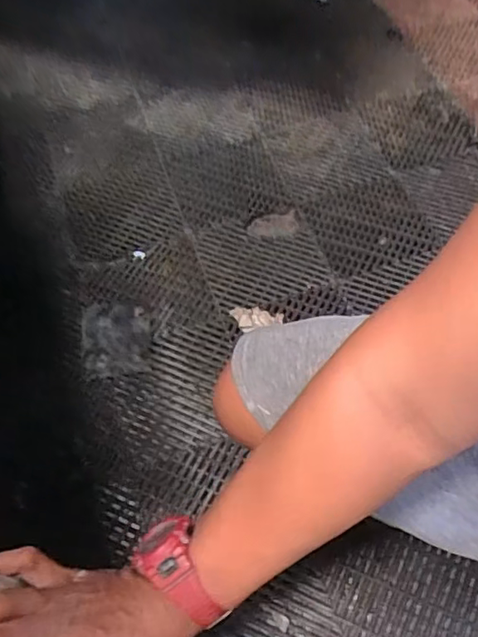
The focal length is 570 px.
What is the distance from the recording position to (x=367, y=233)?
1040 millimetres

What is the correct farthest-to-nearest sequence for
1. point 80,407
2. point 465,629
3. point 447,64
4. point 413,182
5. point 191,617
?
point 447,64 > point 413,182 > point 80,407 > point 465,629 > point 191,617

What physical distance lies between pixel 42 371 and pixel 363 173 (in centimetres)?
68.2

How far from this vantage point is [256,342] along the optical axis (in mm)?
541

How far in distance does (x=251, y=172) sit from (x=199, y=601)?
90.2 cm

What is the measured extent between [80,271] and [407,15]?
0.971m

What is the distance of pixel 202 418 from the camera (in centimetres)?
86.1

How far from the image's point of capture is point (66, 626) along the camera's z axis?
0.353m

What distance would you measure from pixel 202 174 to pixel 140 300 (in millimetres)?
313

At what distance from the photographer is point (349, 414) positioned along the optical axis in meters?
0.303

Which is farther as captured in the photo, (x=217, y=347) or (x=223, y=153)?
(x=223, y=153)

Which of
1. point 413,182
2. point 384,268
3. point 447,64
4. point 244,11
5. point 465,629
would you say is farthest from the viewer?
point 244,11

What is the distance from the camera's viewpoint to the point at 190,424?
0.862m

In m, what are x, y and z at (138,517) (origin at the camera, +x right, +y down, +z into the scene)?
(-0.140, 0.281, 0.795)

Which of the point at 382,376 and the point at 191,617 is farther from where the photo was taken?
the point at 191,617

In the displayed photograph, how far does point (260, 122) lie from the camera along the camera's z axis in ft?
4.093

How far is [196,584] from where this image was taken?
39.8 centimetres

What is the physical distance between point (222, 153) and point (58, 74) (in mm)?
445

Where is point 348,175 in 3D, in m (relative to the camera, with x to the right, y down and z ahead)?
(0.214, -0.269, 1.127)

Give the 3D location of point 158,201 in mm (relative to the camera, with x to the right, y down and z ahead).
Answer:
(-145, -213, 1147)

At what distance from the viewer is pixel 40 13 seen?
1.571 m

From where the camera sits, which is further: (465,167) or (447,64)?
(447,64)

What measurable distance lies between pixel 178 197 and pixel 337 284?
1.170 feet
